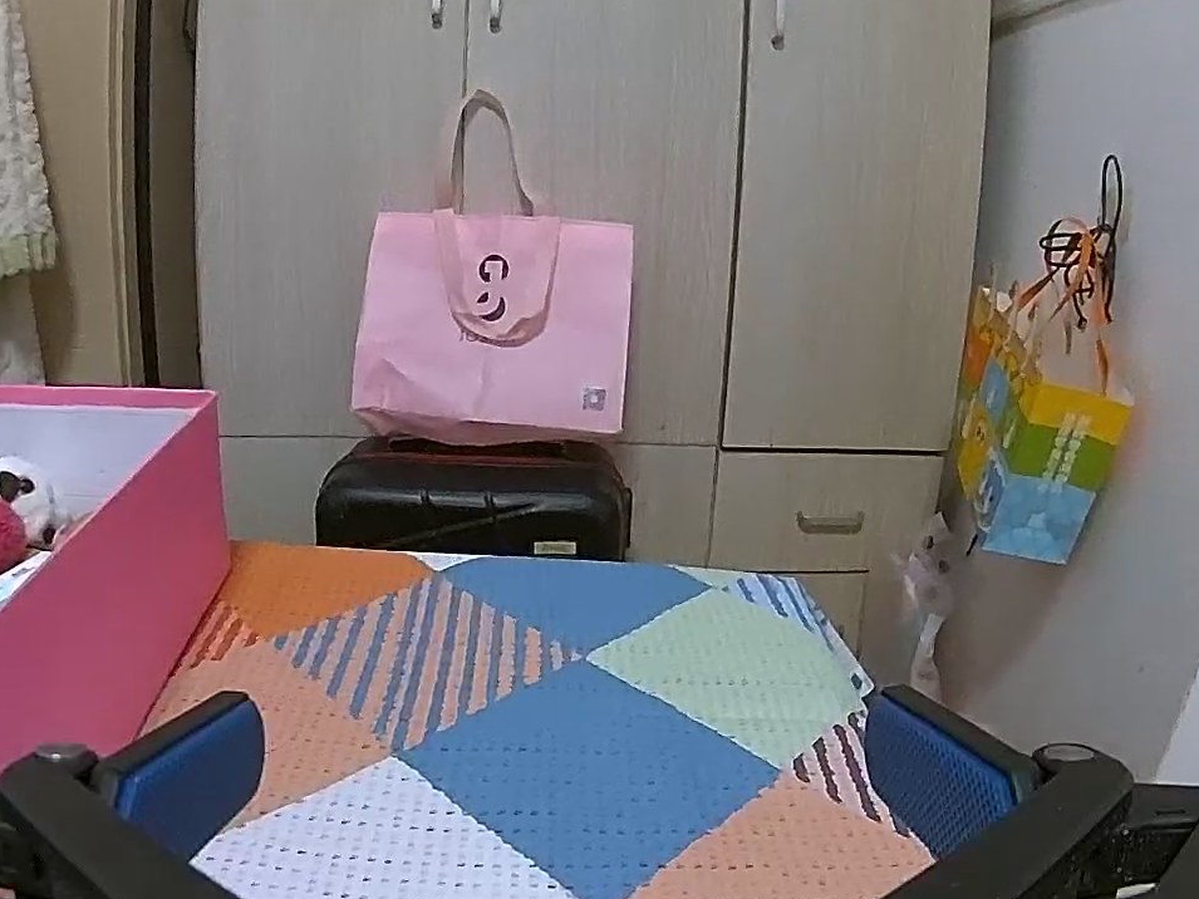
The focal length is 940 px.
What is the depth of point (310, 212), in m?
1.14
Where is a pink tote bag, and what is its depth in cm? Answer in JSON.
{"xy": [497, 322], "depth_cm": 108.4}
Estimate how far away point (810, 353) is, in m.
1.24
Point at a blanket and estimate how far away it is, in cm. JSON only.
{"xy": [529, 723], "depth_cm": 41.6}
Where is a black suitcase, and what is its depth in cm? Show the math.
Location: (472, 497)
Edges: (319, 488), (631, 502)
Apparent size = sqrt((631 - 319)**2 + (502 - 488)**2) = 312 px
Real size ~ 36.3 cm
Distance from the camera = focal length * real size / apparent size = 940 * 36.3 / 312 = 109.4 cm
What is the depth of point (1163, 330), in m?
0.75
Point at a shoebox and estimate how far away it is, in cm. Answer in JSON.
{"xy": [52, 623], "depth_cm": 29.8}
